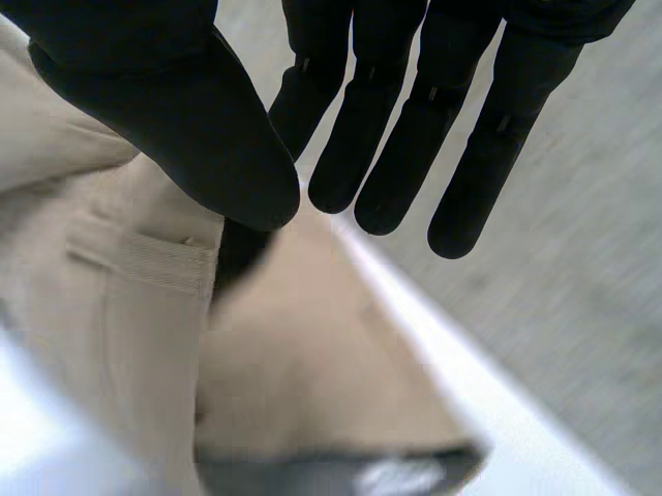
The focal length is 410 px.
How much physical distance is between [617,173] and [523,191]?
104 mm

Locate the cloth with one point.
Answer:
(125, 311)

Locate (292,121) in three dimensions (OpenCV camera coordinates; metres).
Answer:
(-0.011, -0.040, 0.132)

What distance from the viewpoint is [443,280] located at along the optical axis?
59.5 cm

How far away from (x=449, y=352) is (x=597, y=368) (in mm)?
191

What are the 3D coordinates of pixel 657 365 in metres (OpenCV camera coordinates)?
(0.386, 0.141, 0.472)

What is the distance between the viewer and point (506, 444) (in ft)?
1.27

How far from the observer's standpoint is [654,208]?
470mm

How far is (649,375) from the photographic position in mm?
476

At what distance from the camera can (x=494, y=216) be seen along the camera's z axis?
0.56 metres

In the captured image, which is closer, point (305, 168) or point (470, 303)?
point (470, 303)

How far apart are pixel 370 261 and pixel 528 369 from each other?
0.25m

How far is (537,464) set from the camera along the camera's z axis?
394 millimetres

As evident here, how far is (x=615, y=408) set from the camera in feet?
1.62

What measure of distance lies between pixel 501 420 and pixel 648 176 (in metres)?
0.33

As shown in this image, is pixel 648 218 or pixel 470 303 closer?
pixel 648 218

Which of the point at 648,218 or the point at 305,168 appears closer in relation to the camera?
the point at 648,218

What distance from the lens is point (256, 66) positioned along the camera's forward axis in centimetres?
75.8
